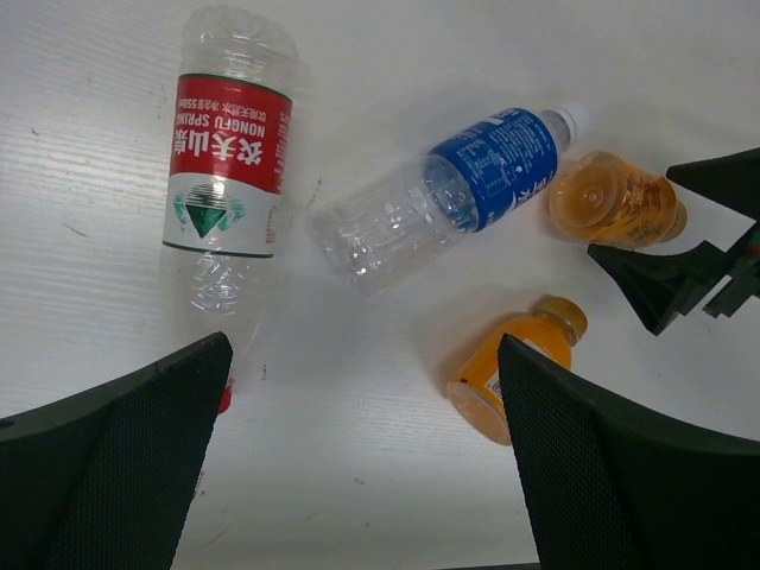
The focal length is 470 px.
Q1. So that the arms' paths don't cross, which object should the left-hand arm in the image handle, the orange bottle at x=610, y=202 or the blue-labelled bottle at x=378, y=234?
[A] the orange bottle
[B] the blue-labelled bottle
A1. [B]

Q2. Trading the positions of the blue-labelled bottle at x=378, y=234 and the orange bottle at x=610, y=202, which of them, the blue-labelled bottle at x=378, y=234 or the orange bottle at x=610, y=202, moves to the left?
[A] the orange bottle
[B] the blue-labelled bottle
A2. [A]

